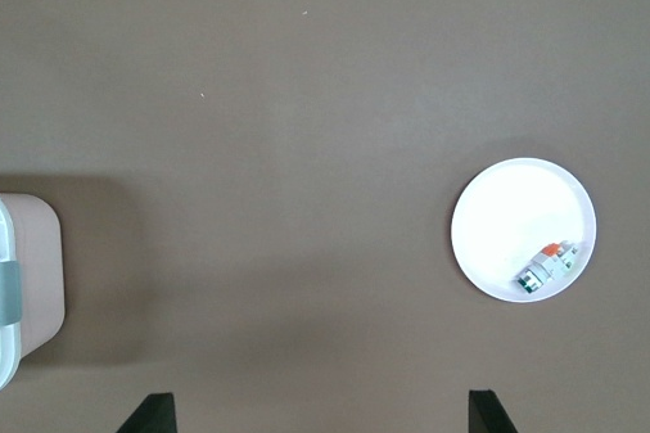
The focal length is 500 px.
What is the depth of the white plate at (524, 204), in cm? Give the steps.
True span: about 18.4 cm
Edge pixels: (523, 158), (523, 302)
Span in the image = 302 - 158 = 144 px
Depth = focal length * true span / span in the image = 500 * 18.4 / 144 = 63.9 cm
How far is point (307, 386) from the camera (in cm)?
66.6
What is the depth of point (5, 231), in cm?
50.4
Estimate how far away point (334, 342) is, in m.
0.661
